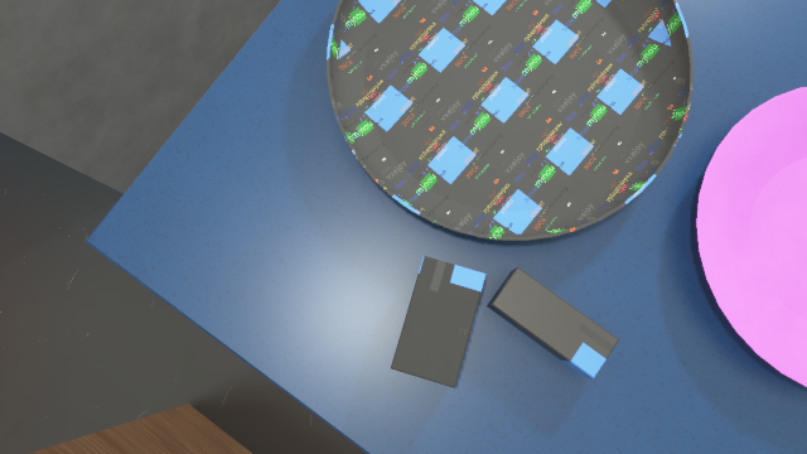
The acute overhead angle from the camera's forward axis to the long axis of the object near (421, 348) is 18°.
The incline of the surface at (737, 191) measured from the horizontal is 25°.
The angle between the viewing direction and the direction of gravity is 10°.
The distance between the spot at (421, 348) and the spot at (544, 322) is 8 cm.
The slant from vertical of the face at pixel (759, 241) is 90°.
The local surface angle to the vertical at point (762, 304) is 68°.
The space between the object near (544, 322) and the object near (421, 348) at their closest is 1 cm.
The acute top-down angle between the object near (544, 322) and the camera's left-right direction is 36°.
